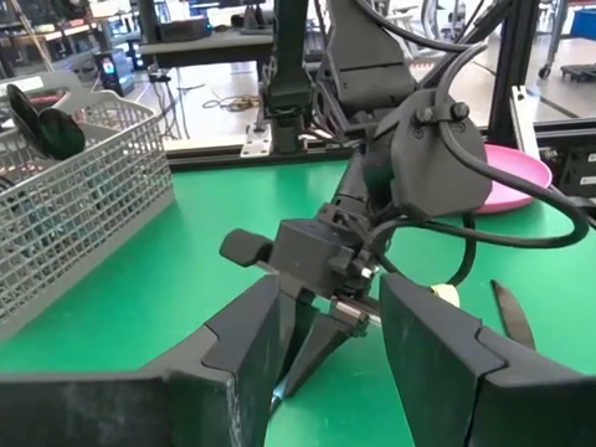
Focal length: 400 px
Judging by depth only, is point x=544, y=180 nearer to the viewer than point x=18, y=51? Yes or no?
yes
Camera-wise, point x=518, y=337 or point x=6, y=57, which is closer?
point x=518, y=337
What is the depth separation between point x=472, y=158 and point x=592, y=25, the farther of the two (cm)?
326.5
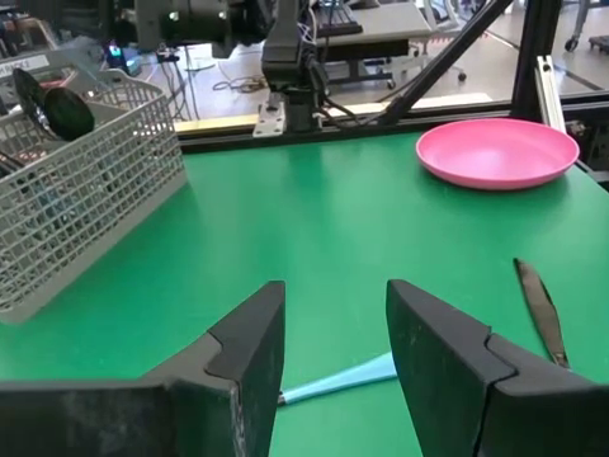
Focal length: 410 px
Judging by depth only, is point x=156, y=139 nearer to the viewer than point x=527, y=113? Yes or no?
yes
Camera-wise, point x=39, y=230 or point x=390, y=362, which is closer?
point x=390, y=362
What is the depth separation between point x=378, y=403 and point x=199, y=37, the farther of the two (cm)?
17.8
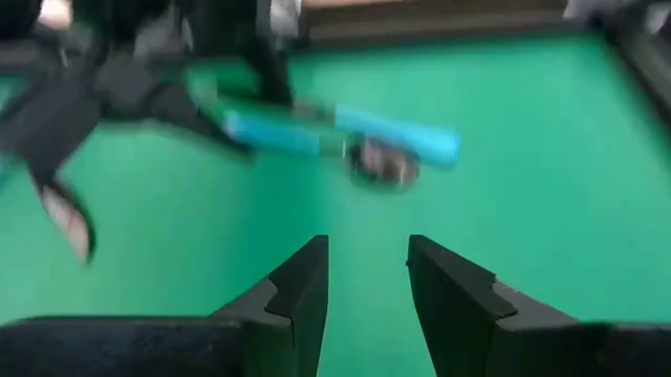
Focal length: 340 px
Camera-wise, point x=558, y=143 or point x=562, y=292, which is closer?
point x=562, y=292
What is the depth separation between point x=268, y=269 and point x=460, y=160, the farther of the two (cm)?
3.4
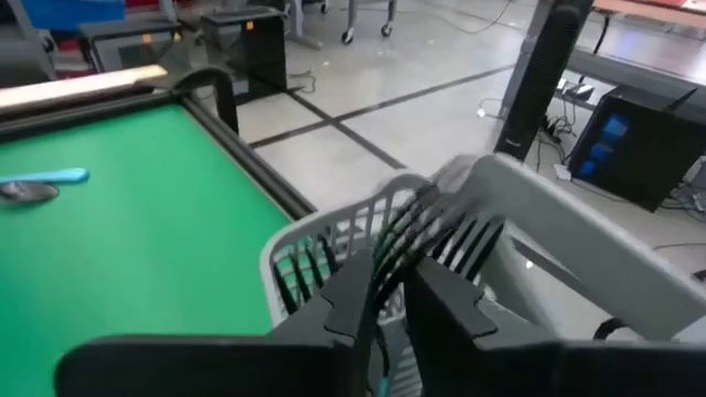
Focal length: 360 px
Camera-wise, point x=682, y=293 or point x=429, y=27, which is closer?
point x=682, y=293
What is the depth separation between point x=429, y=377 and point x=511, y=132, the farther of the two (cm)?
139.0
